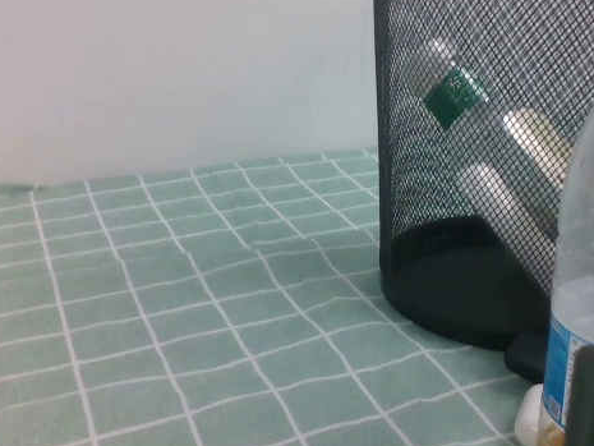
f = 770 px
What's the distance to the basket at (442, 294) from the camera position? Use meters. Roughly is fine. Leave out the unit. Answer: 0.46
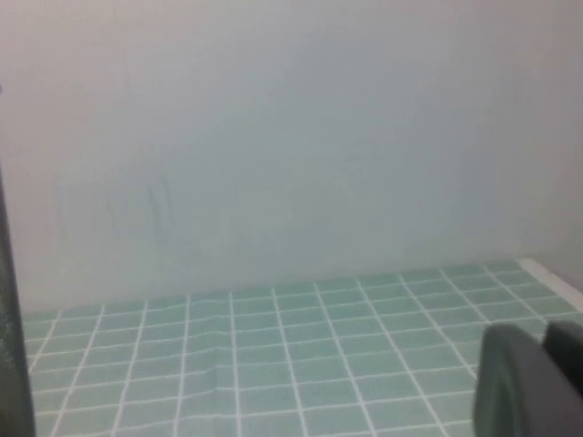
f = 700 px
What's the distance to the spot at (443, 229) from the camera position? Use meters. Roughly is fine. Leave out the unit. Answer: 0.77
